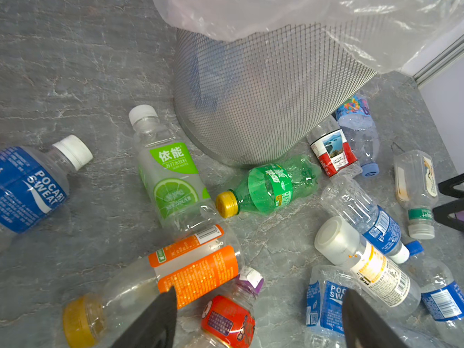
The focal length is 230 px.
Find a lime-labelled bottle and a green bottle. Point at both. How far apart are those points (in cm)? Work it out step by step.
Lime-labelled bottle: pixel (174, 185), depth ≈ 24.9 cm
Green bottle: pixel (285, 181), depth ≈ 30.8 cm
Gap across the image ≈ 12.6 cm
Depth gap = 30.8 - 24.9 = 5.9 cm
Total distance = sqrt(gap across the image^2 + depth gap^2) = sqrt(12.6^2 + 5.9^2) = 13.9 cm
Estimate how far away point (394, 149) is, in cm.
55.9
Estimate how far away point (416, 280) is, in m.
0.402
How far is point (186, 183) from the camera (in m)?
0.255
